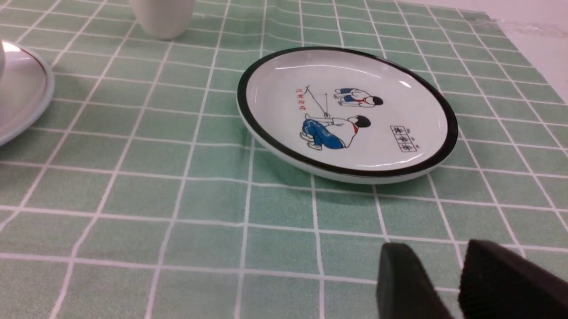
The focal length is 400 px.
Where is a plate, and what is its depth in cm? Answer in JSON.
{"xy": [340, 111], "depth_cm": 37.2}
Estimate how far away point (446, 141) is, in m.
0.334
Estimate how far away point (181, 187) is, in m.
0.288
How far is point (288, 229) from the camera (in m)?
0.273
